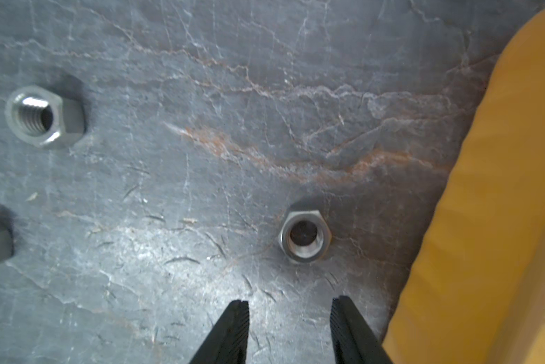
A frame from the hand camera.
If the photo were read like a map with north at the top, which of the small silver hexagonal metal nut at <306, 236> or the shiny silver hex nut at <44, 118> would be further south?
[1] the shiny silver hex nut
[2] the small silver hexagonal metal nut
[2]
If an object at the centre and the shiny silver hex nut at <44, 118> were listed from left to right, would the shiny silver hex nut at <44, 118> be listed after or before the centre object?
[1] before
[2] after
[1]
As seen from the camera, a string stretched from the shiny silver hex nut at <44, 118> to the gripper would run in which direction, left or right?
[1] left
[2] right
[2]
